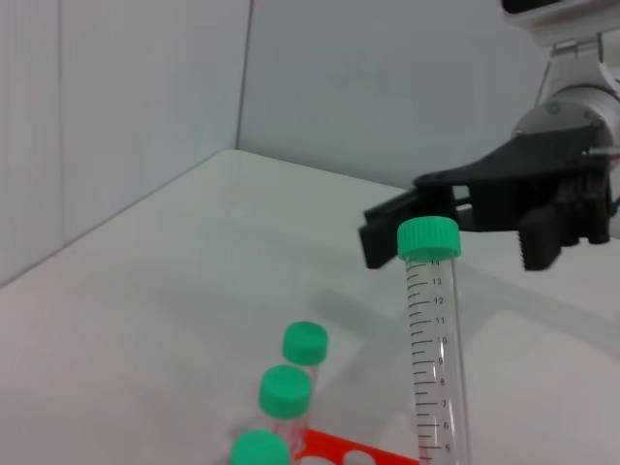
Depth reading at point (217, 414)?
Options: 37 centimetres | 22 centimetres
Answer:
37 centimetres
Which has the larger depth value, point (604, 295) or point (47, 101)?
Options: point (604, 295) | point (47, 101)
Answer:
point (604, 295)
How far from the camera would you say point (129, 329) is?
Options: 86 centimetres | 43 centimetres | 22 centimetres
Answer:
43 centimetres
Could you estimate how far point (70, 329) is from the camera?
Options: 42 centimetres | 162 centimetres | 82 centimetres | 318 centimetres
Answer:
42 centimetres
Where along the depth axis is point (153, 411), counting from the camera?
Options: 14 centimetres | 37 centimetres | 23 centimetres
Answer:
37 centimetres
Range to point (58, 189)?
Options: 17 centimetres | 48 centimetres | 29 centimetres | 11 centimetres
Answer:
48 centimetres
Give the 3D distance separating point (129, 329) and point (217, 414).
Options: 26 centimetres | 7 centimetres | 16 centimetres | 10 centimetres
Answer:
10 centimetres
